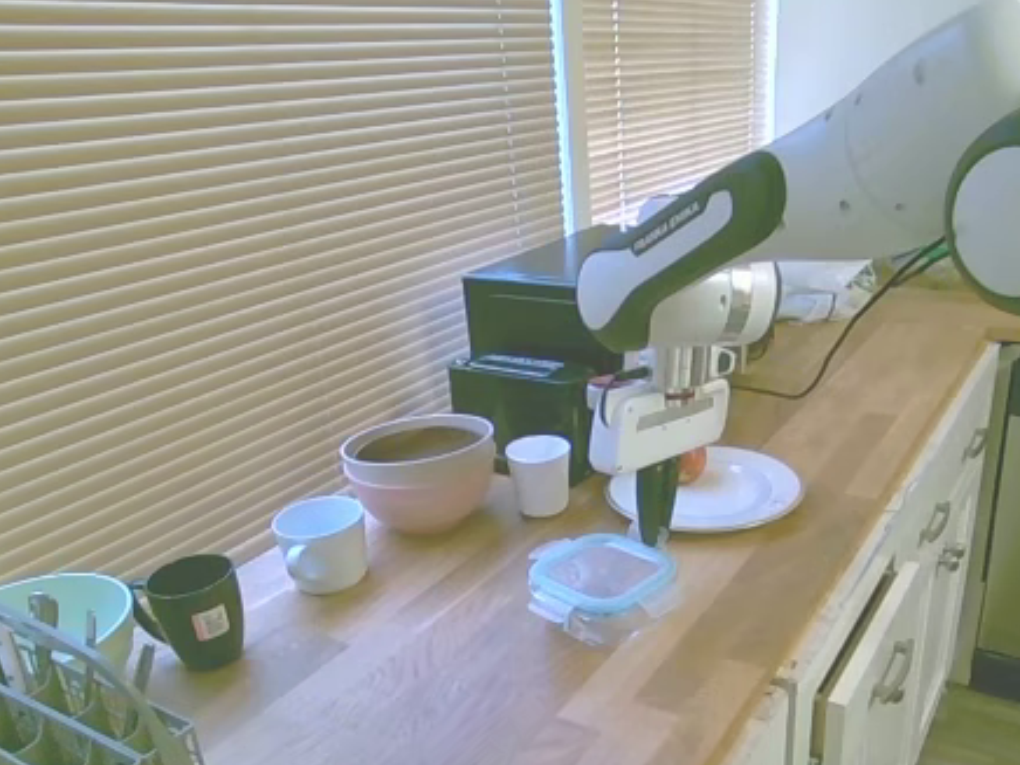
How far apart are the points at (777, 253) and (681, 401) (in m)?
0.290
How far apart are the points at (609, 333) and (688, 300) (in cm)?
7.0
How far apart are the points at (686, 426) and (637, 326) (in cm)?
21.9
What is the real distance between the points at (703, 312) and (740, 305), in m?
0.035
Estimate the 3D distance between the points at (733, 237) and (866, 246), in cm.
8.7
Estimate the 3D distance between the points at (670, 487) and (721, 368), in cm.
13.3
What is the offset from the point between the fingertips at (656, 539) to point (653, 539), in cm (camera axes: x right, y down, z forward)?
-0.3, 0.0, -0.9
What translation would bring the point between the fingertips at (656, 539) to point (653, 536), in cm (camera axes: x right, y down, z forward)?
-0.3, -0.3, -1.1
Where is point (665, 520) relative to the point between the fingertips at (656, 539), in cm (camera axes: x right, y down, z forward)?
0.9, -2.0, -1.5
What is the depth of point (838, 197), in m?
0.581
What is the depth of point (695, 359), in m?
0.886
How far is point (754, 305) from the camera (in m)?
0.784
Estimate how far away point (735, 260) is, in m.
0.649
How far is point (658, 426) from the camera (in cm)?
91.1
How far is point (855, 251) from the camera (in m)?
0.614
